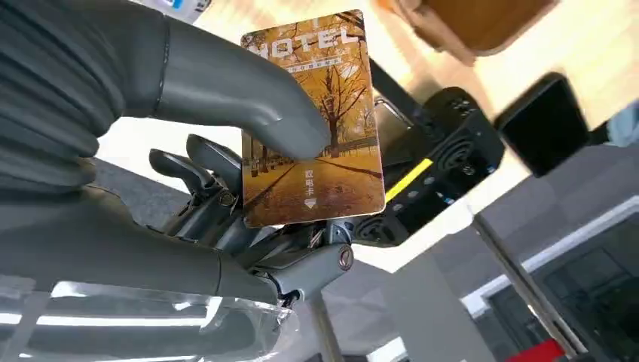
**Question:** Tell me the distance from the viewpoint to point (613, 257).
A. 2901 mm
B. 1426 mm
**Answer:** A. 2901 mm

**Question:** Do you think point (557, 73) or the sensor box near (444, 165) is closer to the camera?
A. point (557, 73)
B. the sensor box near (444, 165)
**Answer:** B. the sensor box near (444, 165)

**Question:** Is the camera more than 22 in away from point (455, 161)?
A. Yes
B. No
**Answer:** B. No

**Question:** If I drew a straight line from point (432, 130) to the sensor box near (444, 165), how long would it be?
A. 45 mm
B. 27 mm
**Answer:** A. 45 mm

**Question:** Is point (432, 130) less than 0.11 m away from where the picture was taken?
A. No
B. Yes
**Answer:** A. No

